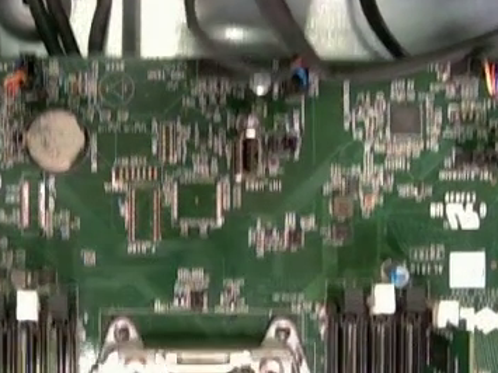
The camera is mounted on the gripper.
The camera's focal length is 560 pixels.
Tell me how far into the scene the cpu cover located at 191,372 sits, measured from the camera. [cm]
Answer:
I'd say 19 cm.
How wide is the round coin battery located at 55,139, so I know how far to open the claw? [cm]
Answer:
About 2 cm, judging by the image.
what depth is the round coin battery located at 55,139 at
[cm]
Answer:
Estimated at 19 cm.
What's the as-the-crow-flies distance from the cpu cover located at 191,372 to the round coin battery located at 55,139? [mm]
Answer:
Around 91 mm, point to point.
